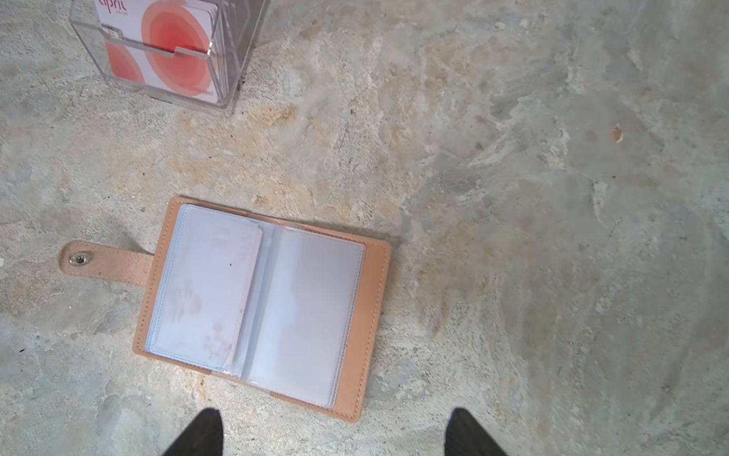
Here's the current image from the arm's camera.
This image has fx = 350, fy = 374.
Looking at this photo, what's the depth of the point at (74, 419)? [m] about 0.228 m
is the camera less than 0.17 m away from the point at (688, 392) no
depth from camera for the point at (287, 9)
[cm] about 26.8 cm
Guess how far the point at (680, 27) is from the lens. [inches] about 10.5 in
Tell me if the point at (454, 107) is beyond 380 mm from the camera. no
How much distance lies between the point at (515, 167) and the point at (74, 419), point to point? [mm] about 344 mm
